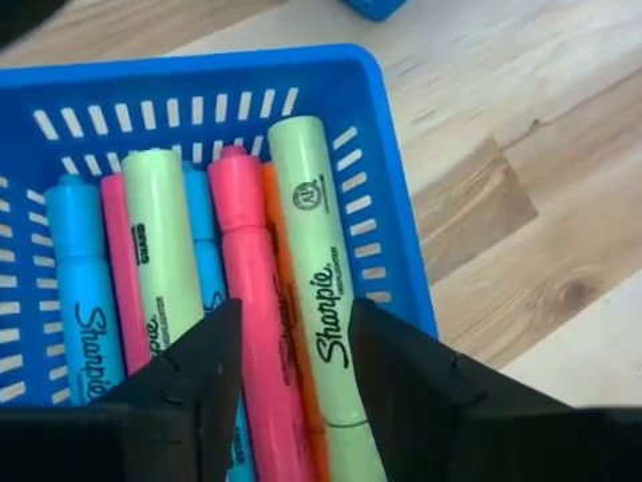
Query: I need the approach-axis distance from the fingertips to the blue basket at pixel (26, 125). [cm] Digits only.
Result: 2.4
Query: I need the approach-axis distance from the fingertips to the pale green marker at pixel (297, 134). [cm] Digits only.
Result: 3.1
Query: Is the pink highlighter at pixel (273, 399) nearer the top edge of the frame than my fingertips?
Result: No
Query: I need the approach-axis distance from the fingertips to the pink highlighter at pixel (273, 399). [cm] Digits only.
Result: 0.6
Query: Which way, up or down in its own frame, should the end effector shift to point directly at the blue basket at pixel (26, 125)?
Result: up
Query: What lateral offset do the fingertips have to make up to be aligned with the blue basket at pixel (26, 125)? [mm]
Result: left by 74
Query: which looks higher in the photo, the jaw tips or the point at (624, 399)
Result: The jaw tips
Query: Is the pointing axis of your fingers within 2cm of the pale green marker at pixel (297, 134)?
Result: No
